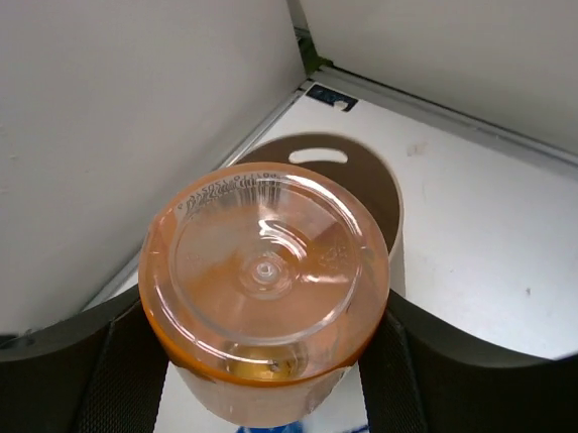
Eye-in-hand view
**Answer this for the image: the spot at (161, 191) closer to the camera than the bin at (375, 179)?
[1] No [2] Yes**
1

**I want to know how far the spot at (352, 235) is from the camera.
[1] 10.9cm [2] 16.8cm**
1

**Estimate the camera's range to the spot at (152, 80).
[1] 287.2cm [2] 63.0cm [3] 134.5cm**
2

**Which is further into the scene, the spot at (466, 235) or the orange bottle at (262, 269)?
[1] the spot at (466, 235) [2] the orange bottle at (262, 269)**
1

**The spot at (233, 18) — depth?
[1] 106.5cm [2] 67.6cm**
2

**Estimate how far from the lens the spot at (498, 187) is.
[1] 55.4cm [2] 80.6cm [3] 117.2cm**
1

